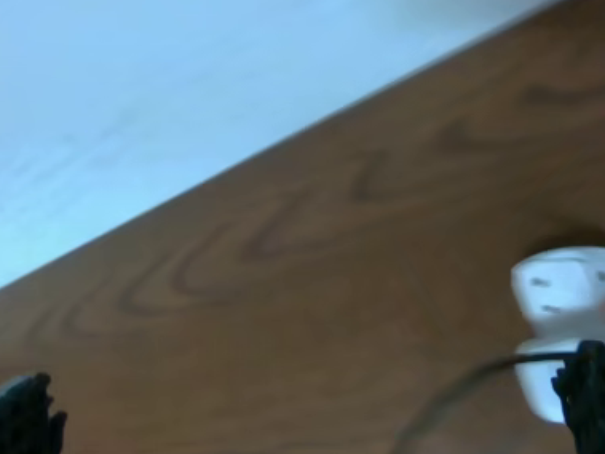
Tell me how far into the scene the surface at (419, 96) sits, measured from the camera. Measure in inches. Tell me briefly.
The z-distance from the camera to the surface at (419, 96) is 19.0 inches.
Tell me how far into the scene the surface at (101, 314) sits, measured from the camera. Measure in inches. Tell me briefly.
The z-distance from the camera to the surface at (101, 314) is 25.4 inches.
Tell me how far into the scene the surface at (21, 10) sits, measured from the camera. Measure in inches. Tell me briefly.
The z-distance from the camera to the surface at (21, 10) is 13.7 inches.
